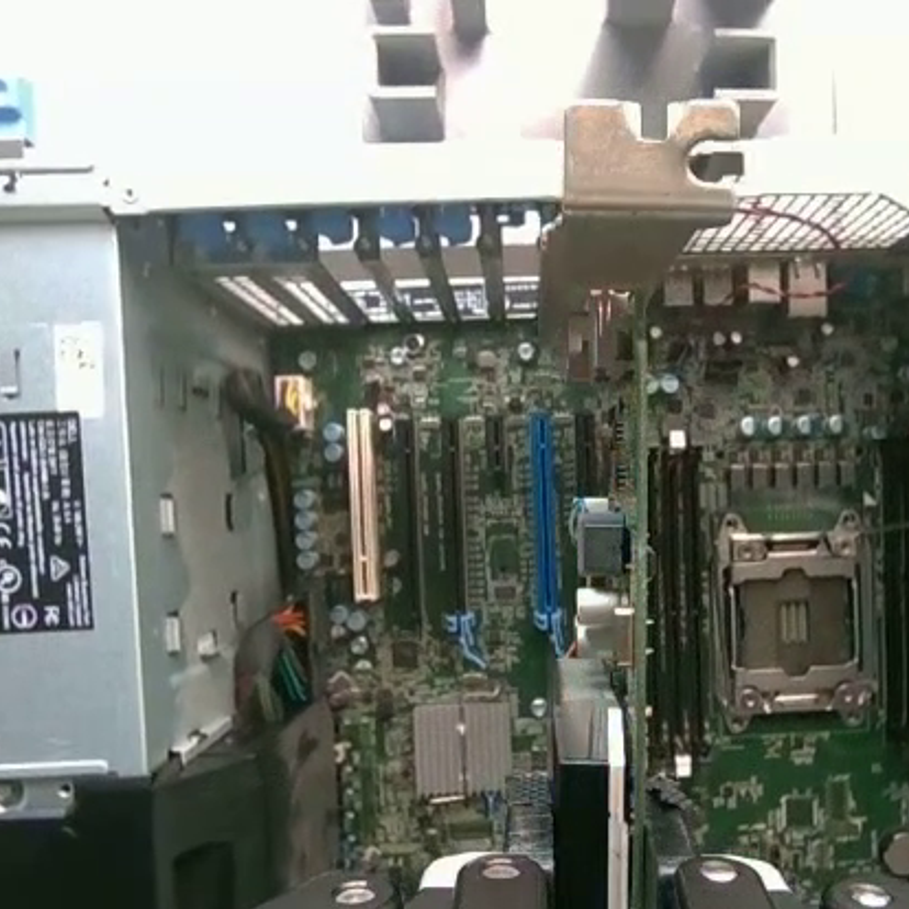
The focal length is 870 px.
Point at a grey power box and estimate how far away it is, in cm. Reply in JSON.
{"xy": [18, 550], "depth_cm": 25.0}
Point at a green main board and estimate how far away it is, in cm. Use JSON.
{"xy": [817, 813], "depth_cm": 41.2}
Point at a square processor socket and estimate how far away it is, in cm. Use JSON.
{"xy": [795, 622], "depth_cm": 40.6}
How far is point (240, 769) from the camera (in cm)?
28.1
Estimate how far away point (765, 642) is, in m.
0.405
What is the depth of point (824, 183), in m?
0.252
